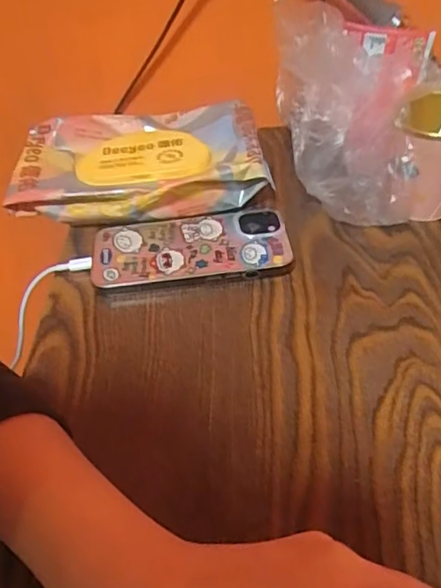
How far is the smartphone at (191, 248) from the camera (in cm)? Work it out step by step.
Edge pixels: (91, 260), (289, 239)
Real size across the line of sight ≈ 15.2 cm
Size in the image = √((289 - 91)² + (260 - 239)²) = 199 px
Focal length ≈ 560 px
Distance = focal length · real size / size in the image = 560 · 15.2 / 199 = 42.8 cm
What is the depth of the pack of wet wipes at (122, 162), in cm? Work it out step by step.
Edge pixels: (3, 199), (271, 177)
Real size across the line of sight ≈ 23.3 cm
Size in the image = √((271 - 3)² + (199 - 177)²) = 269 px
Distance = focal length · real size / size in the image = 560 · 23.3 / 269 = 48.5 cm
